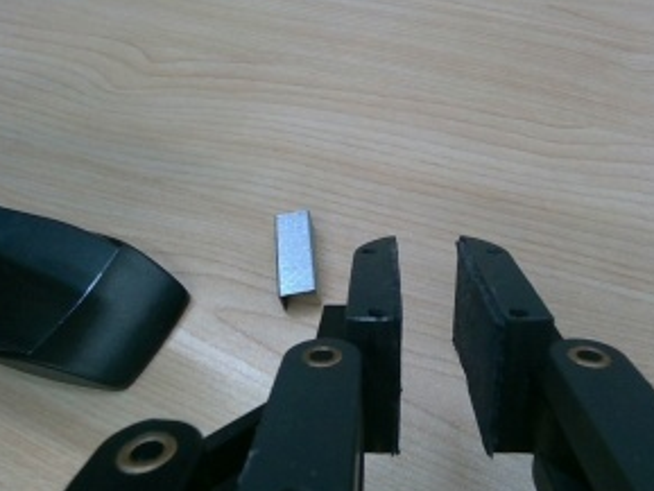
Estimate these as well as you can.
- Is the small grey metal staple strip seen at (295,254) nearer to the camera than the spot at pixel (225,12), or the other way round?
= small grey metal staple strip seen at (295,254)
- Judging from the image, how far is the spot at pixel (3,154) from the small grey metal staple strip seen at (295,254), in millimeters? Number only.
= 164
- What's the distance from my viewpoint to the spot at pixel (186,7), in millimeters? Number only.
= 308
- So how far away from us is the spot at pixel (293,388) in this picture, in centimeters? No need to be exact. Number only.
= 6
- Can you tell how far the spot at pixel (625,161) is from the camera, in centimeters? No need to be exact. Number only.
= 18
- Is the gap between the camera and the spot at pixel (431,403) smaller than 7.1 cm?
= No
